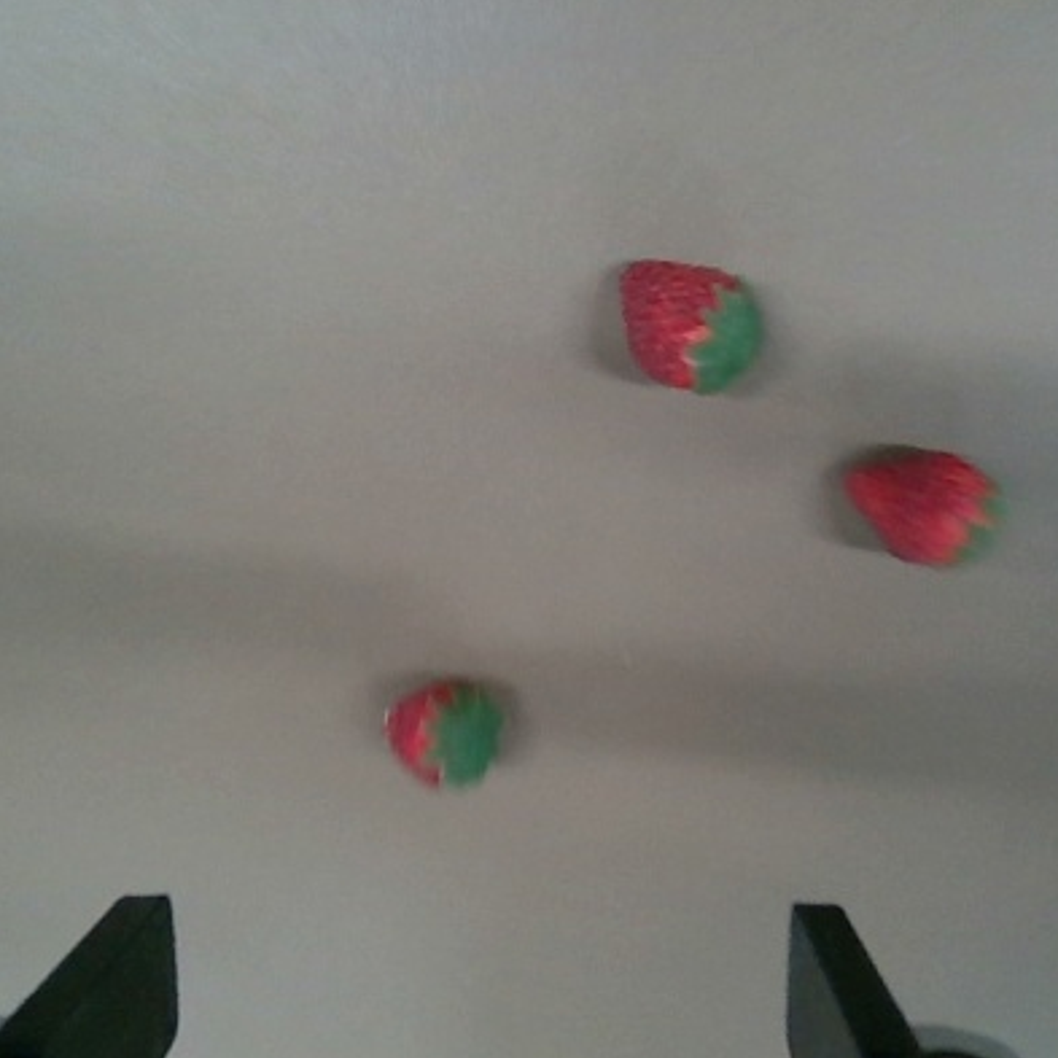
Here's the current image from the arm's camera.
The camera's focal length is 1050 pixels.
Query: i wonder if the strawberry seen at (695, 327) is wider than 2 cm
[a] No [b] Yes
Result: b
